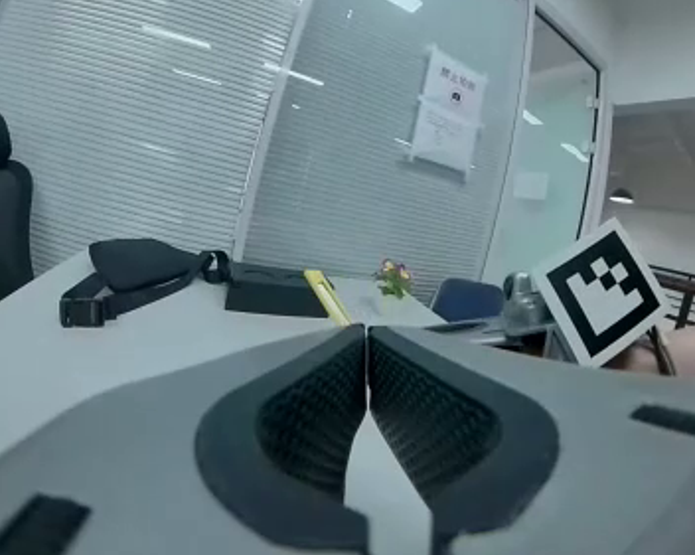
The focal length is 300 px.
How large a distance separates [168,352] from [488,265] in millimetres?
1297

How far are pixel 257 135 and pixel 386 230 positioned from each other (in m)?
0.564

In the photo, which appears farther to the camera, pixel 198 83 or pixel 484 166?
pixel 484 166

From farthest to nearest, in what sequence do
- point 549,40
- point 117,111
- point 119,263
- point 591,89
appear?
point 591,89, point 549,40, point 117,111, point 119,263

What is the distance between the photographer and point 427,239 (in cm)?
117.2

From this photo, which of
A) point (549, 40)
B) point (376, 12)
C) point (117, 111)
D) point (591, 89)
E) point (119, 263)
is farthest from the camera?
point (591, 89)

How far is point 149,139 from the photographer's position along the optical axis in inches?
28.08

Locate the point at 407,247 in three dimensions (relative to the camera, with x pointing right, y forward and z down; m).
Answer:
(0.234, 1.151, -0.110)

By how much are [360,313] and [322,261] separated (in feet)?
1.011

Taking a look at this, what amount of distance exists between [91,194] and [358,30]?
3.352 feet

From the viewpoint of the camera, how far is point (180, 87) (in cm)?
68.6

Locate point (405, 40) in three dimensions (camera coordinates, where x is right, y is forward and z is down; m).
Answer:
(0.217, 0.844, -0.854)

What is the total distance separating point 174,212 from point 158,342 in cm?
50.5

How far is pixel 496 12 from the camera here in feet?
2.994

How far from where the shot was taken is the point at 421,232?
1.149 metres

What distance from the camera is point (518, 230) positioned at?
1405 millimetres

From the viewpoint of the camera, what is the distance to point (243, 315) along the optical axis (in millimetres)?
645

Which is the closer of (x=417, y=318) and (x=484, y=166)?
(x=417, y=318)

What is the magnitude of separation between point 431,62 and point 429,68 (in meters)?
0.028

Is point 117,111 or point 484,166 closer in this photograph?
point 117,111

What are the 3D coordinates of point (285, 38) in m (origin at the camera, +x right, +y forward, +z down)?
(-0.209, 0.721, -0.732)

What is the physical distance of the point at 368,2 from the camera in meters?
0.749

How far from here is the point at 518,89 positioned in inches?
42.89
